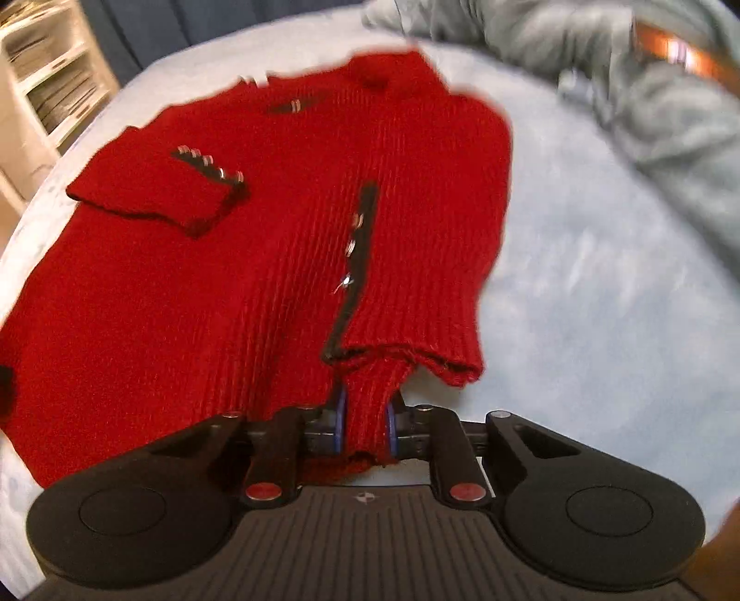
What's nearer the camera in this picture, the point at 146,87 or the point at 484,339?

The point at 484,339

What's nearer the camera in this picture, the point at 647,164 or the point at 511,96?

The point at 647,164

How far is the point at 595,200 to the point at 484,339, in mm? A rough figure will do.

204 millimeters

Would the point at 595,200 be more than 660 millimeters from the camera in this shot?

No

What's the length of the vector from the point at 146,87 to the point at 639,252, in mm? A rough figure will do.

1182 millimeters

Could you check if the point at 639,252 is closer to the camera than 400 millimeters?

Yes

Distance of the point at 525,233 from camera < 180 millimeters?

No

Straight-line distance, the point at 525,233 to the point at 511,96, in mm? A rough figure will do.

290 millimeters

